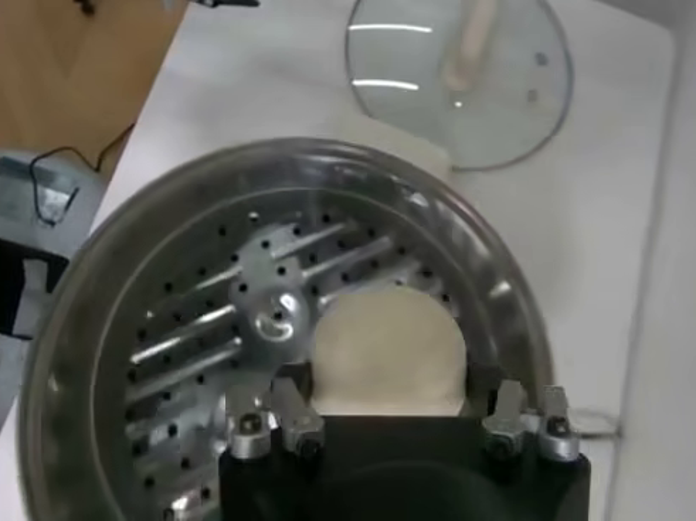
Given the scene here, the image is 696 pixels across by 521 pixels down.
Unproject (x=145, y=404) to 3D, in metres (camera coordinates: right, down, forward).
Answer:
(-0.136, 0.097, 0.316)

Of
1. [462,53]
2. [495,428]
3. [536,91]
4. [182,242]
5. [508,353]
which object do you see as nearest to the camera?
[495,428]

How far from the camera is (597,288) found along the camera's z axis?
51.2cm

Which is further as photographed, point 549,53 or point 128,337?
point 549,53

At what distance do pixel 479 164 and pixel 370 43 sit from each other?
0.625 ft

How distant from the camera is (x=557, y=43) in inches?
22.09

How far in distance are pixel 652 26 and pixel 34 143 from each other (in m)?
1.394

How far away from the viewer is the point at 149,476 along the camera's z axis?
12.14 inches

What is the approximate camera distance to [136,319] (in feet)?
1.052

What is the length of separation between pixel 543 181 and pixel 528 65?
5.73 inches

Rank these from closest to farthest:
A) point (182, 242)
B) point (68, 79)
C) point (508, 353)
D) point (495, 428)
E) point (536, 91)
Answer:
point (495, 428) → point (508, 353) → point (182, 242) → point (536, 91) → point (68, 79)

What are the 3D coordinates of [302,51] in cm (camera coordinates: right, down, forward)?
(-5.2, -23.9, 53.3)

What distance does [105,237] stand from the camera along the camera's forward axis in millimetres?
270

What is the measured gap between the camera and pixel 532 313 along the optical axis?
0.898 ft

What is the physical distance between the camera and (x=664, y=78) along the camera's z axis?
0.574 meters

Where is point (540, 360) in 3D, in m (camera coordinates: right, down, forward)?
(0.116, 0.060, 0.274)

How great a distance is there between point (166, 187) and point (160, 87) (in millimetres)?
293

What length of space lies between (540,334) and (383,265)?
118 millimetres

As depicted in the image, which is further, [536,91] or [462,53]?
[536,91]

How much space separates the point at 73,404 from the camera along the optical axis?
281 millimetres

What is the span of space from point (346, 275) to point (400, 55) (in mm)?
326

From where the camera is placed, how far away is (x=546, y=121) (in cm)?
54.1

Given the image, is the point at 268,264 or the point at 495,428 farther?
the point at 268,264
